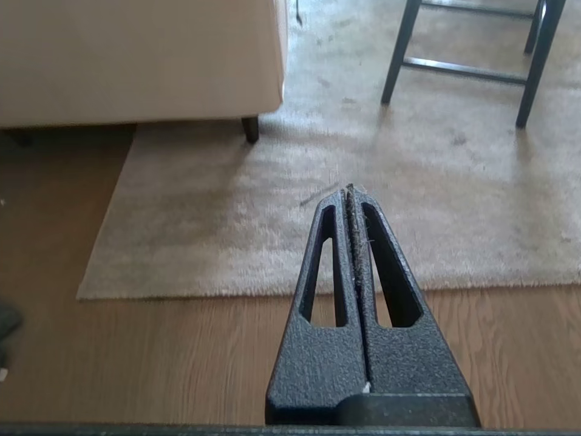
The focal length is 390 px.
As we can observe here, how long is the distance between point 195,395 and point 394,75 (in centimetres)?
90.0

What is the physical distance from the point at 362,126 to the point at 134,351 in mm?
770

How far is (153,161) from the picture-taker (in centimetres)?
105.5

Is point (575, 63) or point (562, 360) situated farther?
point (575, 63)

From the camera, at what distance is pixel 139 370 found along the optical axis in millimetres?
747

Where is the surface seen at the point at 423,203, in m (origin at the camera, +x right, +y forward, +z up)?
(0.312, 0.897, 0.034)

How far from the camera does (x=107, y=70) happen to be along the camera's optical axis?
82.7 cm

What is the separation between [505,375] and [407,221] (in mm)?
360

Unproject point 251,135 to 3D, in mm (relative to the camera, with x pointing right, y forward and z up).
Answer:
(-102, 1049, 220)

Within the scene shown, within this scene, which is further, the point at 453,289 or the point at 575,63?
the point at 575,63

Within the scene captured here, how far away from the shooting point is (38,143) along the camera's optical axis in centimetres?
114.5

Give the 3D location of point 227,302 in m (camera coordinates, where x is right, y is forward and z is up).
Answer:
(-0.128, 0.810, -0.173)

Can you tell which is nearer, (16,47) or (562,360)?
(562,360)

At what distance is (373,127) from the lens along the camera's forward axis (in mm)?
1057

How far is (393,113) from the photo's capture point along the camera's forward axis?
3.551ft

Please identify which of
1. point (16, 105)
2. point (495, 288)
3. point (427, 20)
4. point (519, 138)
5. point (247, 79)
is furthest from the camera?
point (427, 20)

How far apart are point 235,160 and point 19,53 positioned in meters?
0.48

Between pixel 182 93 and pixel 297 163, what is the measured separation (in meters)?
0.32

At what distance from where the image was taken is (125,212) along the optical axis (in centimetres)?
96.0

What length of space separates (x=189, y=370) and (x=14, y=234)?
22.52 inches

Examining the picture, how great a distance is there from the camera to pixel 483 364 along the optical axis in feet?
2.24

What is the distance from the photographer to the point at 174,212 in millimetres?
946

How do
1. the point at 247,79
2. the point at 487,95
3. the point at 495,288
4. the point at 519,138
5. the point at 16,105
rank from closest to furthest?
the point at 495,288
the point at 247,79
the point at 16,105
the point at 519,138
the point at 487,95
